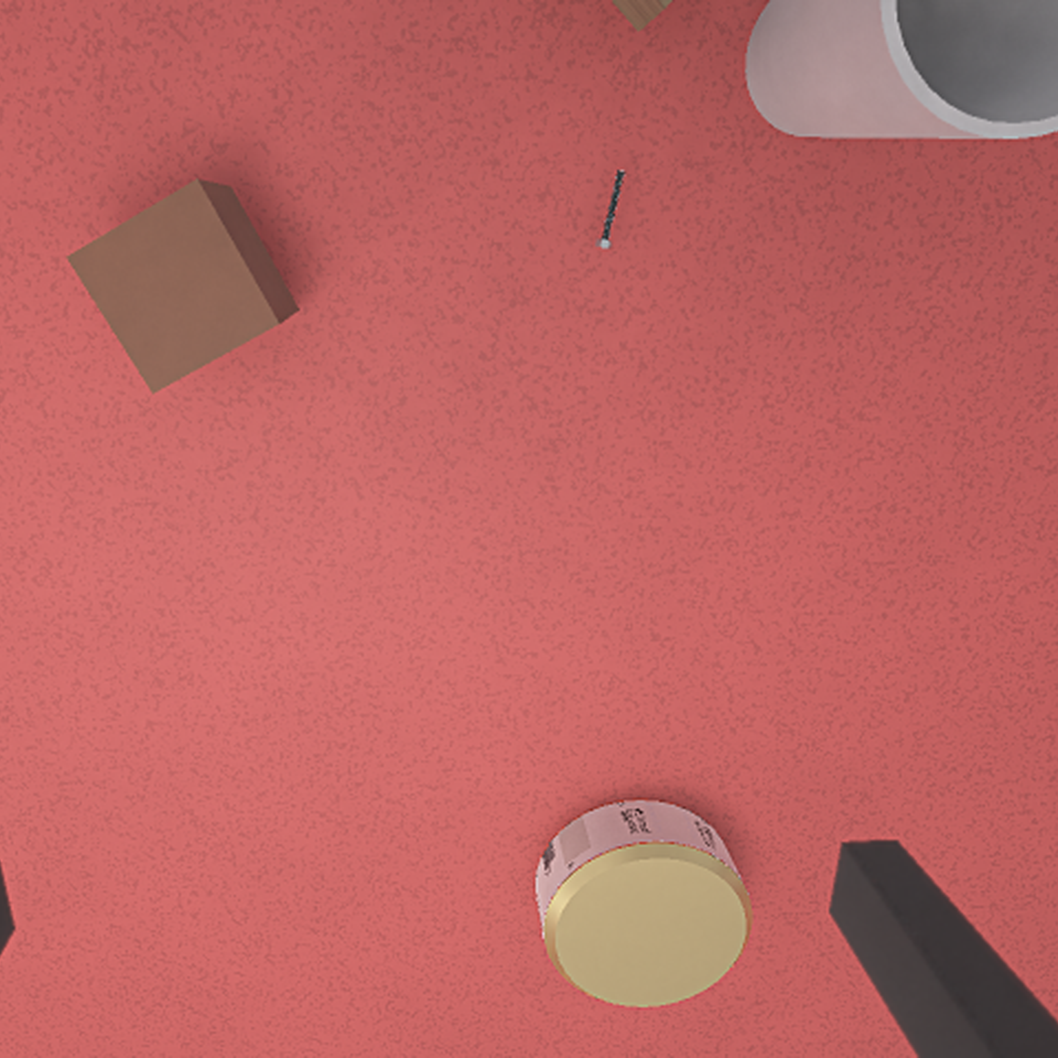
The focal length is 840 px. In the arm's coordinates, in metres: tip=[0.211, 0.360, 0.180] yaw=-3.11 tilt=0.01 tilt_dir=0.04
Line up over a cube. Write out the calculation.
Cube: at (184, 283)
Spot straight below the gripper: (420, 465)
Offset right in the picture ≈ -0.068 m
Offset up in the picture ≈ 0.068 m
Picture right, in the arm's axes = (cos(yaw), sin(yaw)) = (cos(-3.11), sin(-3.11)) = (-1.000, -0.032)
Picture up, in the arm's axes = (-sin(yaw), cos(yaw)) = (0.032, -1.000)
Move = offset right · picture right + offset up · picture up = -0.068 · (-1.000, -0.032) + 0.068 · (0.032, -1.000) = (0.070, -0.066) m
Target = tip + move = (0.211, 0.360) + (0.070, -0.066) = (0.281, 0.294) m
Distance to move = √(0.070² + (-0.066)²) = 0.096 m
Lined up to begin with (within 0.02 m)? 0.096 ≥ 0.02, so no
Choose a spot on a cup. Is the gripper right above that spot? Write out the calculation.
Cup: at (953, 49)
Spot straight below the gripper: (420, 465)
Offset right in the picture ≈ 0.151 m
Offset up in the picture ≈ 0.126 m
Picture right, in the arm's axes = (cos(yaw), sin(yaw)) = (cos(-3.11), sin(-3.11)) = (-1.000, -0.032)
Picture up, in the arm's axes = (-sin(yaw), cos(yaw)) = (0.032, -1.000)
Move = offset right · picture right + offset up · picture up = 0.151 · (-1.000, -0.032) + 0.126 · (0.032, -1.000) = (-0.147, -0.131) m
Target = tip + move = (0.211, 0.360) + (-0.147, -0.131) = (0.064, 0.229) m
Distance to move = √((-0.147)² + (-0.131)²) = 0.197 m
Lined up (within 0.02 m)? 0.197 ≥ 0.02, so no
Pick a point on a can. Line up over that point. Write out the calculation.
Can: at (642, 904)
Spot straight below the gripper: (420, 465)
Offset right in the picture ≈ 0.085 m
Offset up in the picture ≈ -0.173 m
Picture right, in the arm's axes = (cos(yaw), sin(yaw)) = (cos(-3.11), sin(-3.11)) = (-1.000, -0.032)
Picture up, in the arm's axes = (-sin(yaw), cos(yaw)) = (0.032, -1.000)
Move = offset right · picture right + offset up · picture up = 0.085 · (-1.000, -0.032) + (-0.173) · (0.032, -1.000) = (-0.091, 0.170) m
Target = tip + move = (0.211, 0.360) + (-0.091, 0.170) = (0.120, 0.530) m
Distance to move = √((-0.091)² + 0.170²) = 0.193 m
Lined up to begin with (within 0.02 m)? 0.193 ≥ 0.02, so no
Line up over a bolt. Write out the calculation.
Bolt: at (611, 210)
Spot straight below the gripper: (420, 465)
Offset right in the picture ≈ 0.065 m
Offset up in the picture ≈ 0.087 m
Picture right, in the arm's axes = (cos(yaw), sin(yaw)) = (cos(-3.11), sin(-3.11)) = (-1.000, -0.032)
Picture up, in the arm's axes = (-sin(yaw), cos(yaw)) = (0.032, -1.000)
Move = offset right · picture right + offset up · picture up = 0.065 · (-1.000, -0.032) + 0.087 · (0.032, -1.000) = (-0.062, -0.089) m
Target = tip + move = (0.211, 0.360) + (-0.062, -0.089) = (0.149, 0.271) m
Distance to move = √((-0.062)² + (-0.089)²) = 0.108 m
Lined up to begin with (within 0.02 m)? 0.108 ≥ 0.02, so no
